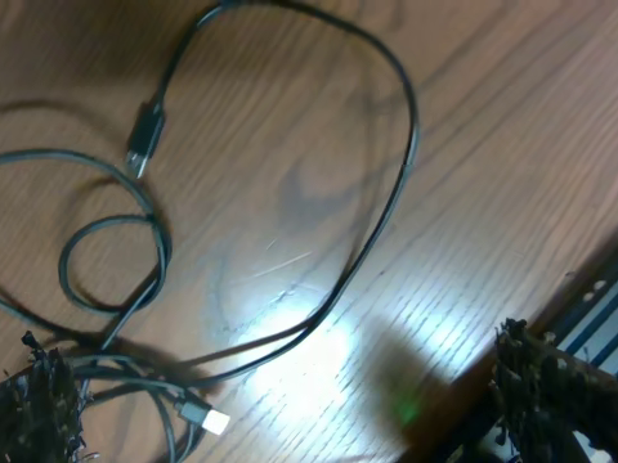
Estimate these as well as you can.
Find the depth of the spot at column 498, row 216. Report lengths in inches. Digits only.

11.2

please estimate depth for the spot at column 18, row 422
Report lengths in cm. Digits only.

6.8

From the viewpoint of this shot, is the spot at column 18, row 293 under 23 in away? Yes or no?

Yes.

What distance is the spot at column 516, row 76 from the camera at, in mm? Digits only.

270

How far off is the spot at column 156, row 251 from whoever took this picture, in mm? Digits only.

259

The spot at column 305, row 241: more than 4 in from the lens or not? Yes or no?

Yes.

